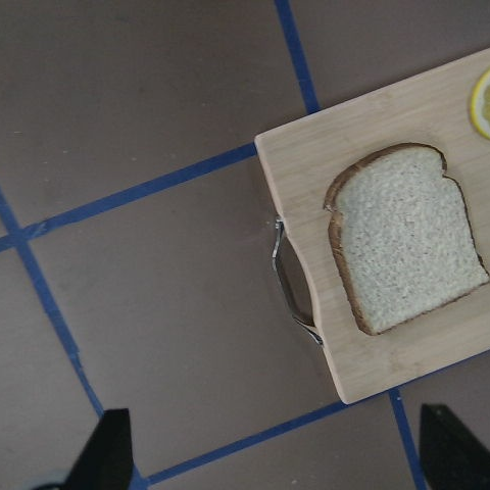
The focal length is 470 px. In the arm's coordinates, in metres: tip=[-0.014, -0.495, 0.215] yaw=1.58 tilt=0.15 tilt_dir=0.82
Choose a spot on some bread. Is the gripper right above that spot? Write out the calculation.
Bread: at (405, 255)
Where the gripper would land: (222, 266)
Error right in the picture ≈ 0.139 m
Error up in the picture ≈ 0.008 m
Picture right, in the arm's axes = (cos(yaw), sin(yaw)) = (cos(1.58), sin(1.58)) = (-0.009, 1.000)
Picture up, in the arm's axes = (-sin(yaw), cos(yaw)) = (-1.000, -0.009)
Move = error right * picture right + error up * picture up = 0.139 * (-0.009, 1.000) + 0.008 * (-1.000, -0.009) = (-0.009, 0.139) m
Target = tip + move = (-0.014, -0.495) + (-0.009, 0.139) = (-0.023, -0.356) m
Distance to move = sqrt((-0.009)^2 + 0.139^2) = 0.139 m
Lined up (within 0.02 m)? 0.139 >= 0.02, so no
